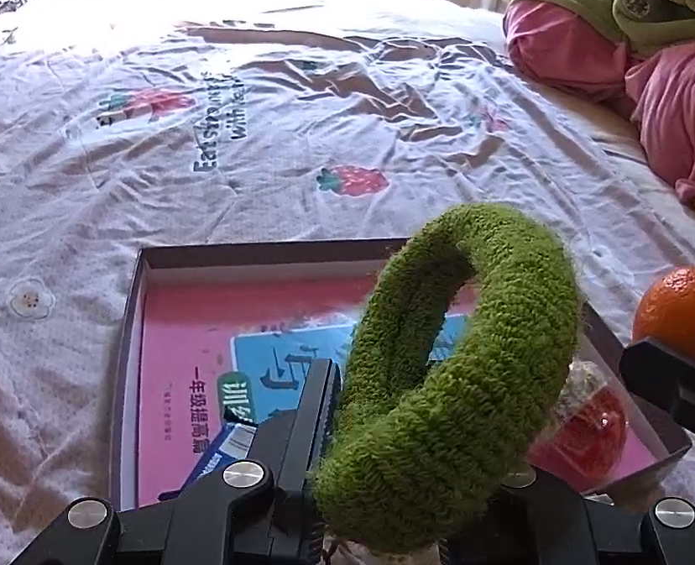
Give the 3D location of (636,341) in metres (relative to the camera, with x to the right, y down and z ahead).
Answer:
(0.092, 0.020, 0.147)

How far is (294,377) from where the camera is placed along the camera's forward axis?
30.4cm

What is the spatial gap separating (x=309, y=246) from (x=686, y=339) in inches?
10.78

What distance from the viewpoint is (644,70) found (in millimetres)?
728

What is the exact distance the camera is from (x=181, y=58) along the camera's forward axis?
0.680m

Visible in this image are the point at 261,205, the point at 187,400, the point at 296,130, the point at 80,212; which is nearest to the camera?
the point at 187,400

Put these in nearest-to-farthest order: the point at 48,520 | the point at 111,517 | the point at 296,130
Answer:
the point at 111,517 → the point at 48,520 → the point at 296,130

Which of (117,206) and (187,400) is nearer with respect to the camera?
(187,400)

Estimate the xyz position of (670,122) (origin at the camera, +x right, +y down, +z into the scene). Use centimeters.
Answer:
(48.3, -23.3, 64.3)

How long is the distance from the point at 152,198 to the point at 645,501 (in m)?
0.435

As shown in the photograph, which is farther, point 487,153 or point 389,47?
point 389,47

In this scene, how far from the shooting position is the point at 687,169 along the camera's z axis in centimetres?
63.3

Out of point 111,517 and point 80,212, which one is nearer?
point 111,517

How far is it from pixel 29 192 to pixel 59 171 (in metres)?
0.042

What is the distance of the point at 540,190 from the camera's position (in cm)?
54.3

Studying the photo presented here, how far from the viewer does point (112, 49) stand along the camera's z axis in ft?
2.234

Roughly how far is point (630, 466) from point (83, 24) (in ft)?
3.231

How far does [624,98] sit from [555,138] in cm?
32.8

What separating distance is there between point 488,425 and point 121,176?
0.446 m

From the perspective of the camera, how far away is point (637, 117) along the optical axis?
2.427ft

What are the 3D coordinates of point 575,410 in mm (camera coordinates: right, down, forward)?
(114, 67, 240)

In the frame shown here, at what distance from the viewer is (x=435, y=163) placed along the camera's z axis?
22.00 inches

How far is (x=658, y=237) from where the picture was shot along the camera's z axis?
0.484 meters
